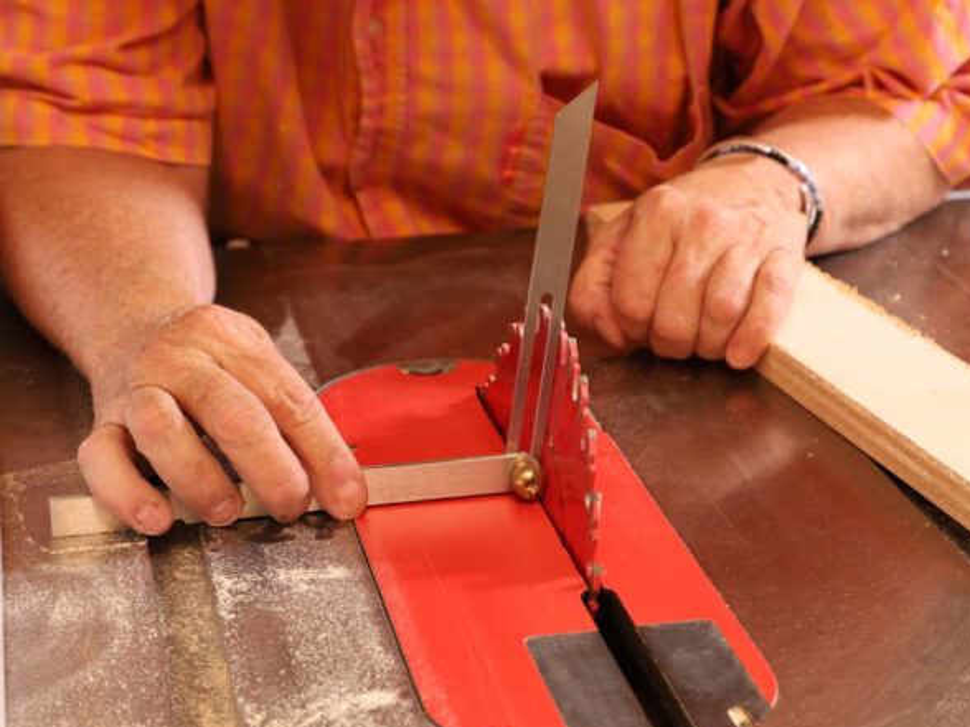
Q1. Measure the beaded bracelet seen at (791, 165) to the circular saw blade seen at (561, 440), straight line. Report lengths in mm. A rough figure will do. Return JSON.
A1. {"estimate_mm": 339}

Q2. The beaded bracelet is how far from the camera? Report lengths in mm. A rough figure will do. Return JSON.
A2. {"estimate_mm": 1261}

Q3. closest to cam between point (352, 152) and the circular saw blade? Return JSON.
A3. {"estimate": "circular saw blade"}

